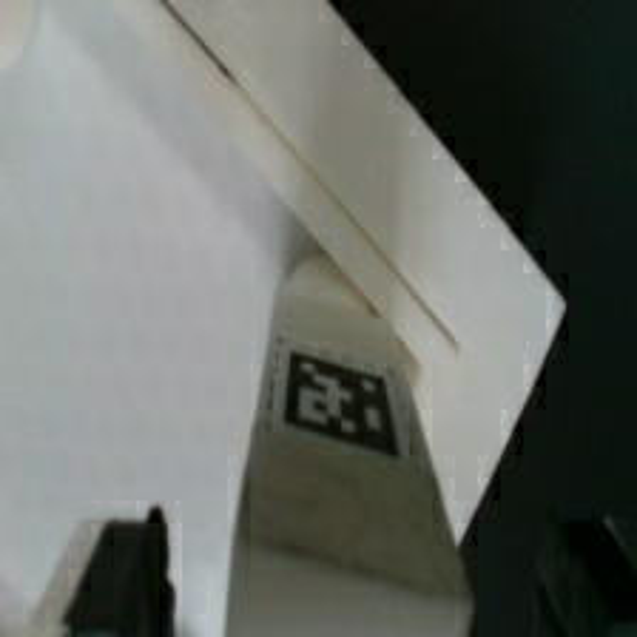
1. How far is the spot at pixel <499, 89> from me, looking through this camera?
approx. 13.4 cm
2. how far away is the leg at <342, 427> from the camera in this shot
approx. 7.7 cm
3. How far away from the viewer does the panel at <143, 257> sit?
approx. 14.0 cm
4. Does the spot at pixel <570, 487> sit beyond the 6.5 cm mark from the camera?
yes
